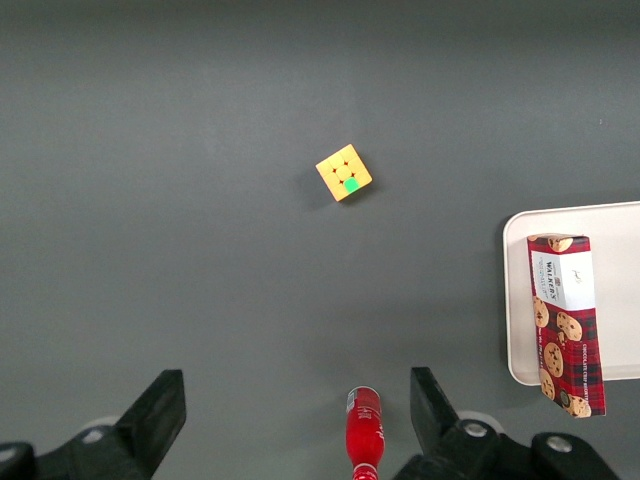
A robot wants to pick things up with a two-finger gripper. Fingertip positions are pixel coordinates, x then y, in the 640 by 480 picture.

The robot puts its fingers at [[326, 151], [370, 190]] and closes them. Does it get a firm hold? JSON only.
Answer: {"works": true}

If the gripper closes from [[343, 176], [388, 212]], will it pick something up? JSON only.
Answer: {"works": false, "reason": "finger_hits_object"}

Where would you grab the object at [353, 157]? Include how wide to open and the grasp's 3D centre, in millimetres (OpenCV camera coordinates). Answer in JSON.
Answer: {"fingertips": [[320, 188], [367, 160]], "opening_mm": 77, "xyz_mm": [30, -102, 557]}

